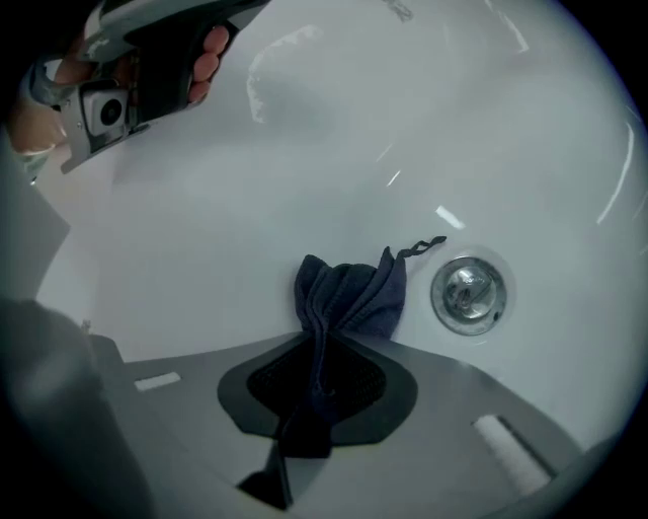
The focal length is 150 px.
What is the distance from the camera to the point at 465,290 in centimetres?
9.9

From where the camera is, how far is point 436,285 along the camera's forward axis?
0.115 m

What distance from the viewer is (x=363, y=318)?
4.35 inches

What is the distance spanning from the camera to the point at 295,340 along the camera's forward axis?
0.088 m

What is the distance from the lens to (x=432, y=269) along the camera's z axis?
120 millimetres
